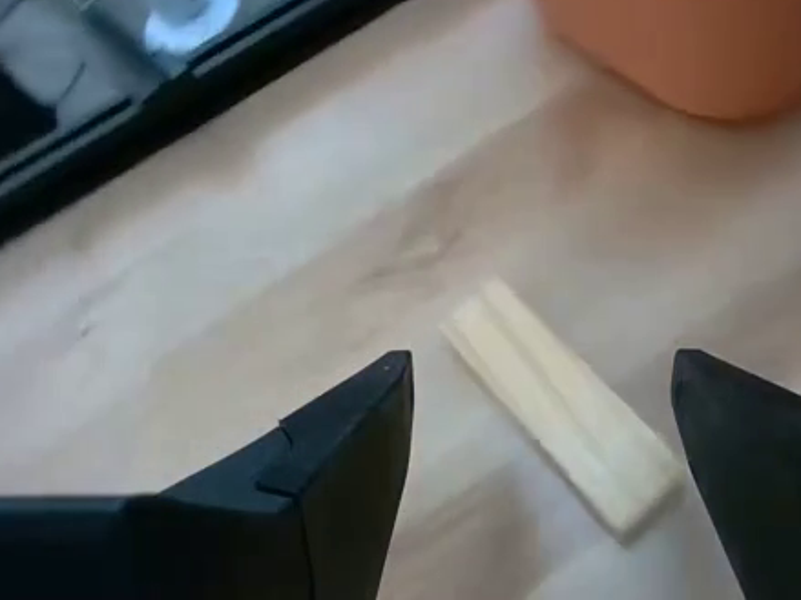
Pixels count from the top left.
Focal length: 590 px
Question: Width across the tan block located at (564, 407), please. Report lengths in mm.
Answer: approx. 25 millimetres

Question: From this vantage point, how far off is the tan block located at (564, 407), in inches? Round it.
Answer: approx. 6 inches

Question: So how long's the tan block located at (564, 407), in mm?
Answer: approx. 80 millimetres

